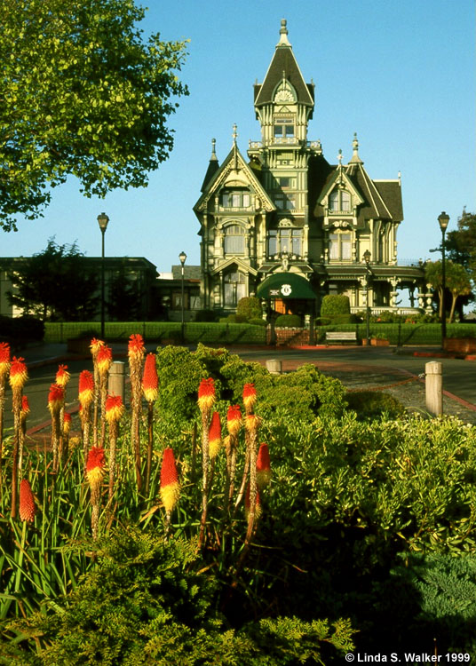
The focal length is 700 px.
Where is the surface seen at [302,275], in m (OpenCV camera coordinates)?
(4.86, -4.32, 53.12)

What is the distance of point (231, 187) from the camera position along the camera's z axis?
5488 centimetres

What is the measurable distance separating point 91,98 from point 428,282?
134 feet

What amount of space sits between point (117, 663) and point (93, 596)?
264mm

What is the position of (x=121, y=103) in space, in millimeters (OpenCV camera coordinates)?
(-3669, -7212, 22125)

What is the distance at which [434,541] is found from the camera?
484 centimetres

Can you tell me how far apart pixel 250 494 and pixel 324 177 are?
5885 cm

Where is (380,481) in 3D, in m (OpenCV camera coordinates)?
(1.12, 1.17, 5.52)

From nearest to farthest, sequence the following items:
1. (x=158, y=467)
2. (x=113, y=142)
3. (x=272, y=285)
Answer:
(x=158, y=467), (x=113, y=142), (x=272, y=285)

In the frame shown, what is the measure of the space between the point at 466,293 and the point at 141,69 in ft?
127

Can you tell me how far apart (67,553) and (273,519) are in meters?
1.61

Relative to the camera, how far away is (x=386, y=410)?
9.26 metres

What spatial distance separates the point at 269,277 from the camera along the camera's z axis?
170 ft

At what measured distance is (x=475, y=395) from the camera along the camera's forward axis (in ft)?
50.8

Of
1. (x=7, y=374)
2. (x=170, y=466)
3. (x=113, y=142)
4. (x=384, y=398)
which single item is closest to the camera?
(x=170, y=466)

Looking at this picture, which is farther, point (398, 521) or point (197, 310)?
point (197, 310)

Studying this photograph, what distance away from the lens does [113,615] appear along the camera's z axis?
2539 mm

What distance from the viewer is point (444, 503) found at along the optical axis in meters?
4.80

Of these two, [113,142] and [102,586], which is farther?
[113,142]

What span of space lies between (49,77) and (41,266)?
27492 millimetres

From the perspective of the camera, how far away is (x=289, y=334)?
40562mm

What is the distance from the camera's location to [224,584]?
3.49 meters

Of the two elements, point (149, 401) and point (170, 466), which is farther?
point (149, 401)
